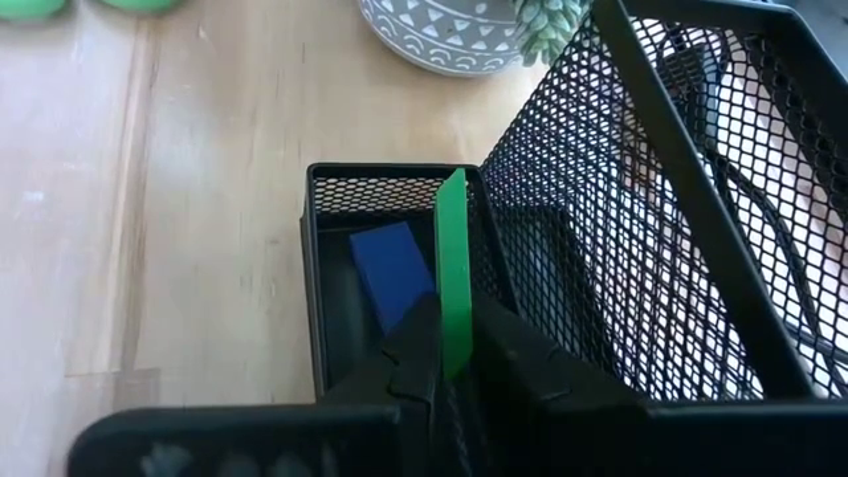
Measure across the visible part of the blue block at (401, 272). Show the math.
Physical span ≈ 2.1 cm
Endpoints: (364, 285), (425, 265)
Span in the image = sqrt((425 - 364)^2 + (285 - 265)^2) = 64 px
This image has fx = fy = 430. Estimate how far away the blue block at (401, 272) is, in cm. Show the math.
Distance from the camera = focal length * physical span / span in the image = 430 * 2.1 / 64 = 14.1 cm
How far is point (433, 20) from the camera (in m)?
0.161
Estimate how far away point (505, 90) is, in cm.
20.5
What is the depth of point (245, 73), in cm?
16.7
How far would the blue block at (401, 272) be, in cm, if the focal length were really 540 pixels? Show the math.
Distance from the camera = focal length * physical span / span in the image = 540 * 2.1 / 64 = 17.7 cm
